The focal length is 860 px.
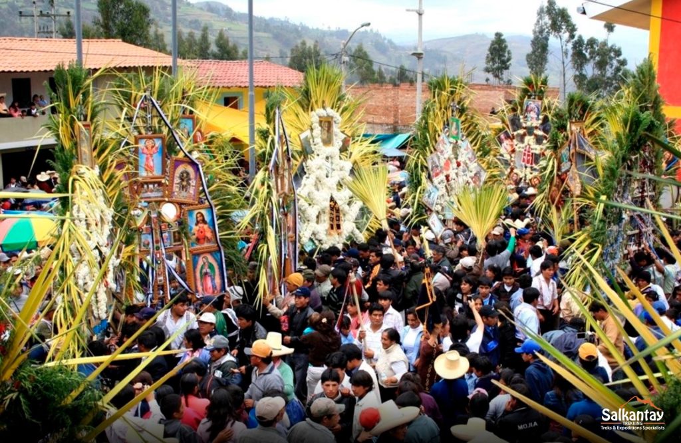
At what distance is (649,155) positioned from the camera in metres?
9.15

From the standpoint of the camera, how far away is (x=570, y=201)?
1098cm

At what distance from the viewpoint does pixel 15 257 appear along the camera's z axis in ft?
31.1

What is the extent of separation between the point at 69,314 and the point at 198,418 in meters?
2.40

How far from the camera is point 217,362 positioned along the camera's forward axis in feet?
20.6

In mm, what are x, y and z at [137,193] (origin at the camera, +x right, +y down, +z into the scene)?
(-2011, -273, 8484)

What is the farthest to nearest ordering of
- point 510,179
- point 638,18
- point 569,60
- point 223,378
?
1. point 569,60
2. point 638,18
3. point 510,179
4. point 223,378

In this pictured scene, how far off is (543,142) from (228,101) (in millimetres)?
17196

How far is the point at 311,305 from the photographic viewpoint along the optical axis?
7.86m

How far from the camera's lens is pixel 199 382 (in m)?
5.80

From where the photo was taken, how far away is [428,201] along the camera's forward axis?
1310cm

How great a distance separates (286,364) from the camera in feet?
20.2

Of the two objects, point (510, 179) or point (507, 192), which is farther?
point (510, 179)

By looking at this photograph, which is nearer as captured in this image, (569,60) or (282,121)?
(282,121)

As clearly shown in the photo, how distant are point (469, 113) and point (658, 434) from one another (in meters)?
10.8

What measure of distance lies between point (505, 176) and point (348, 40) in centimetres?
940

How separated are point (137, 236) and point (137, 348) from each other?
2083mm

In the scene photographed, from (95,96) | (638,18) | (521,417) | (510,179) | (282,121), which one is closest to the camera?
(521,417)

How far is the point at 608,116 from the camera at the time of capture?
9.95 metres

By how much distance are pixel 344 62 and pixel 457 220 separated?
1185cm

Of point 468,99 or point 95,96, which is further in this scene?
point 468,99

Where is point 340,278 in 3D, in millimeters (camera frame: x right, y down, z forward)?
(-3, 549, 8273)

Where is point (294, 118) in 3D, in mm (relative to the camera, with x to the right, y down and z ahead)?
(-589, -1328, 11078)
